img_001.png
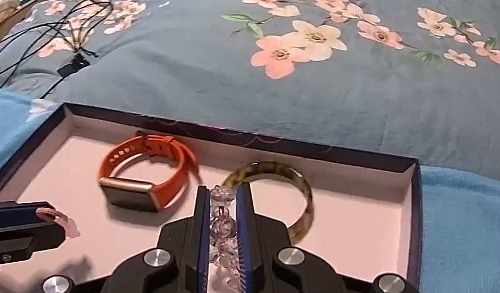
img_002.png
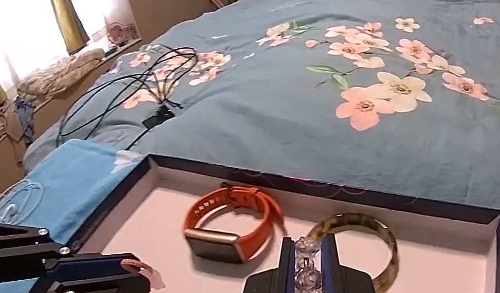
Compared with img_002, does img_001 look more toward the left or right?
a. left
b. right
b. right
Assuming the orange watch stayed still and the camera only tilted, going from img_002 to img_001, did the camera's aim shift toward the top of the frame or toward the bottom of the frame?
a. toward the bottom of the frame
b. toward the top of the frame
a. toward the bottom of the frame
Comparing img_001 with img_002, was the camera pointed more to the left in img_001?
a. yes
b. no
b. no
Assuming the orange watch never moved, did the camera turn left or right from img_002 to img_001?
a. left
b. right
b. right
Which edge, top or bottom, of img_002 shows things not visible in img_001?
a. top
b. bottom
a. top
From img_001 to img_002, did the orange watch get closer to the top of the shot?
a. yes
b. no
b. no
